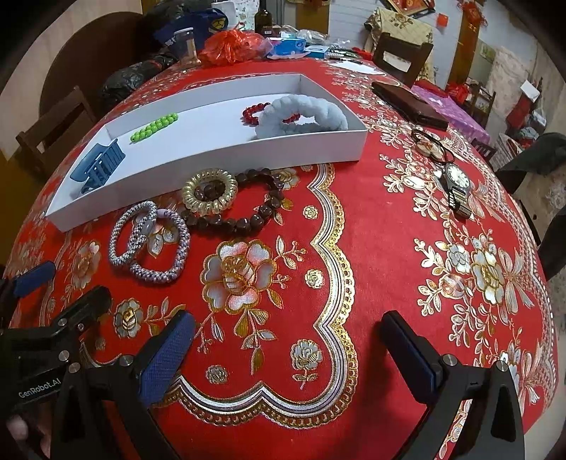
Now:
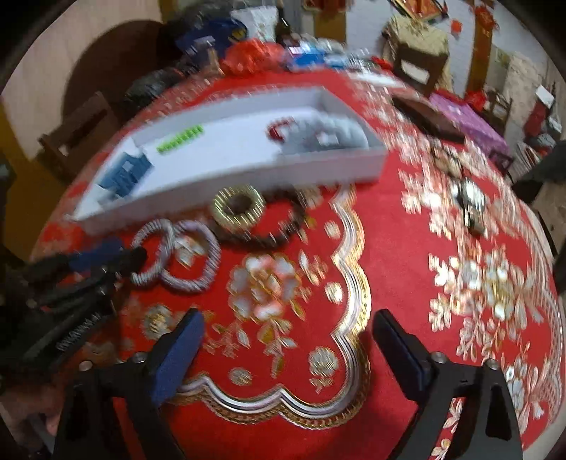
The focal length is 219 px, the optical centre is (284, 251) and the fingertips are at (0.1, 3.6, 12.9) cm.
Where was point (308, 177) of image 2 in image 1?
[284, 160]
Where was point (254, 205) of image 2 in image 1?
[226, 188]
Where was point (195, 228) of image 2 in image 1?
[166, 216]
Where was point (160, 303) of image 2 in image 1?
[131, 297]
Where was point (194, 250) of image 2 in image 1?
[164, 239]
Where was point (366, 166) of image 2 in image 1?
[345, 147]
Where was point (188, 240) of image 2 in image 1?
[159, 229]
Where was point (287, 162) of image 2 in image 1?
[262, 144]
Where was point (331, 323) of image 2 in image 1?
[312, 312]
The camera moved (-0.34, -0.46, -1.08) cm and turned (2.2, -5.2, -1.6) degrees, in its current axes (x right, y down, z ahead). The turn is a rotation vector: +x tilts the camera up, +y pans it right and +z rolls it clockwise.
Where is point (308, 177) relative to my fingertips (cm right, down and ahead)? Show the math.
Same point in image 1: (284, 160)
Lens distortion: small
Without the rotation = (284, 160) rotated by (-2.2, 5.2, 1.6) degrees = (306, 170)
Shift in y = 170 - 177 = -7 px, too small to triangulate
Depth ~ 17.7 cm
Right of the camera ~ 2.0 cm
Down from the camera ~ -6.3 cm
From the fingertips = (right, down, depth) - fingertips = (2.0, -6.3, 17.7) - (0.1, 3.6, 12.9) = (1.9, -9.9, 4.8) cm
Between the fingers? no
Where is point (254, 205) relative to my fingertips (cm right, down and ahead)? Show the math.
Same point in image 1: (226, 188)
Lens distortion: small
Without the rotation = (226, 188) rotated by (-2.2, 5.2, 1.6) degrees = (249, 197)
Shift in y = 197 - 205 = -8 px, too small to triangulate
Depth ~ 16.3 cm
Right of the camera = (x - centre x) * depth / focal length = (254 - 284) * 16.3 / 219 = -2.2 cm
Down from the camera = (y - centre y) * depth / focal length = (205 - 251) * 16.3 / 219 = -3.4 cm
From the fingertips = (right, down, depth) - fingertips = (-2.2, -3.4, 16.3) - (0.1, 3.6, 12.9) = (-2.3, -7.0, 3.4) cm
Between the fingers? no
